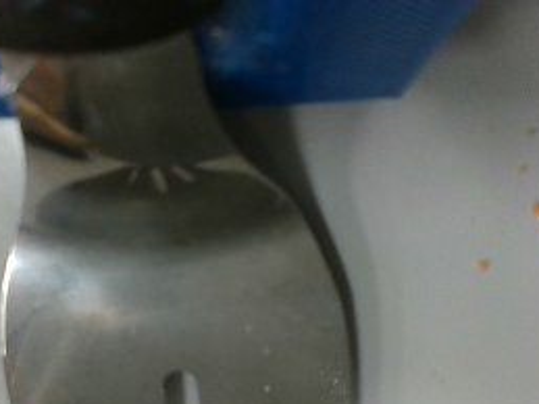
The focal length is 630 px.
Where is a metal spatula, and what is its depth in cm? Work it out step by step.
Location: (163, 263)
Edges: (9, 267), (325, 267)
Size in pixels = 325 − 9 = 316 px
True size ≈ 3.7 cm
Distance = focal length × true size ÷ size in pixels = 630 × 3.7 ÷ 316 = 7.4 cm
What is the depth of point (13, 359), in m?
0.078
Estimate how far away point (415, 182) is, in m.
0.076
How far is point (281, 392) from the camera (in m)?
0.080
